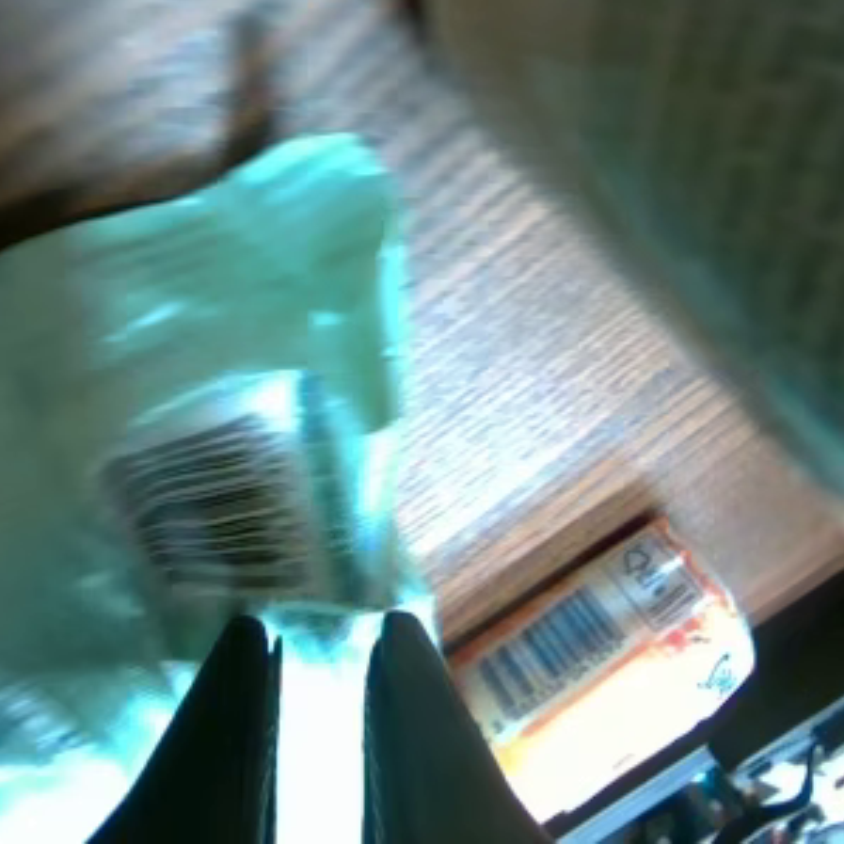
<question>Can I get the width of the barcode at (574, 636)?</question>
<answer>~1.2 centimeters</answer>
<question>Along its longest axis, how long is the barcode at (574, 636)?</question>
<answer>~2.5 centimeters</answer>
